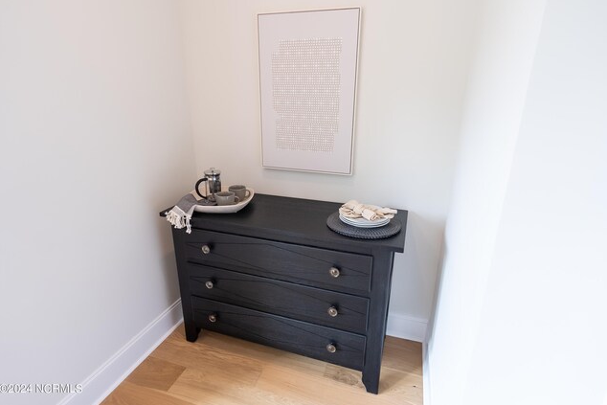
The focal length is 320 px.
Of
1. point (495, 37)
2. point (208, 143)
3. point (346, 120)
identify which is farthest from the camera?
point (208, 143)

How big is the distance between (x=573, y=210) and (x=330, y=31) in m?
1.24

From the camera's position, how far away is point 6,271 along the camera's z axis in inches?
41.9

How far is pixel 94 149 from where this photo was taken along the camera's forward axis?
134cm

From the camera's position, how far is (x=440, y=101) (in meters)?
1.45

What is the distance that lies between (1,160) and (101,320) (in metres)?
0.78

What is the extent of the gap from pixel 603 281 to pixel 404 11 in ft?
4.11

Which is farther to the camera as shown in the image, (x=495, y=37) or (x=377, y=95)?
(x=377, y=95)

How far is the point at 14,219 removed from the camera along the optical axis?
3.53ft

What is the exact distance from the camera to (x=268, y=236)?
1.42 metres

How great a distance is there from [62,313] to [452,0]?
2000mm

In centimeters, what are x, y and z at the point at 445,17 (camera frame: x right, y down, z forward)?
(60, -77, 135)

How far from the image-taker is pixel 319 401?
1.46m

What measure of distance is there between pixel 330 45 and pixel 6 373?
177 centimetres

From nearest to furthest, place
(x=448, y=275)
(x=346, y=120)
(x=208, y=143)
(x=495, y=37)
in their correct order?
(x=495, y=37), (x=448, y=275), (x=346, y=120), (x=208, y=143)

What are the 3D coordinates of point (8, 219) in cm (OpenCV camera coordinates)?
(-96, 6, 106)

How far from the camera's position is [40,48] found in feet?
3.64

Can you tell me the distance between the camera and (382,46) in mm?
1462

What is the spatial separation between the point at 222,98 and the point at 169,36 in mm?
389

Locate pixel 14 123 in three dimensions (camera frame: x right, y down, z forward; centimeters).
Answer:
(-93, -26, 105)

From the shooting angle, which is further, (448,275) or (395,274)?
(395,274)

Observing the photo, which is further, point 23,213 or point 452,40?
point 452,40

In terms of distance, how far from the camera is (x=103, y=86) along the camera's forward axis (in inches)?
53.2
